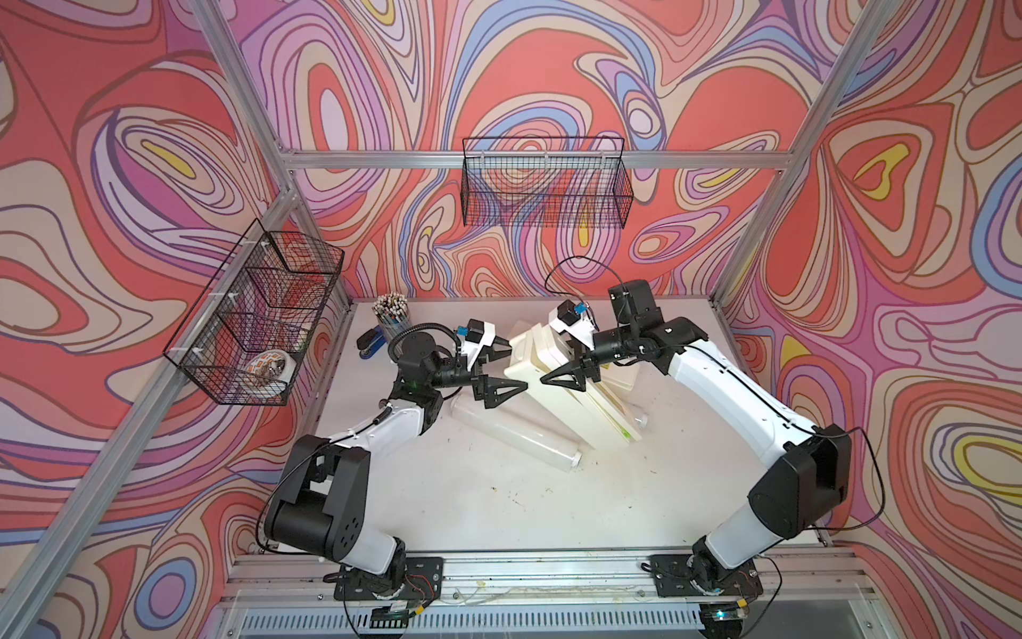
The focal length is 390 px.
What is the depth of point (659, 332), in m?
0.579
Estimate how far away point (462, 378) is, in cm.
75.9
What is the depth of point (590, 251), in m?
1.141
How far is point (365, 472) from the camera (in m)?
0.466
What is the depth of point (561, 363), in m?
0.667
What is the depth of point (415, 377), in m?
0.658
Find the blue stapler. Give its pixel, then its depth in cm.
(370, 340), 107.3 cm
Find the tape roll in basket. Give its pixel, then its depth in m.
(276, 365), 0.743 m
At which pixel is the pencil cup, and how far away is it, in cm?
(391, 310), 95.0 cm
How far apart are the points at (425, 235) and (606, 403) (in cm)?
68.6
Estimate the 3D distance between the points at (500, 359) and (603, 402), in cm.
21.8
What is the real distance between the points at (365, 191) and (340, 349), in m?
0.444
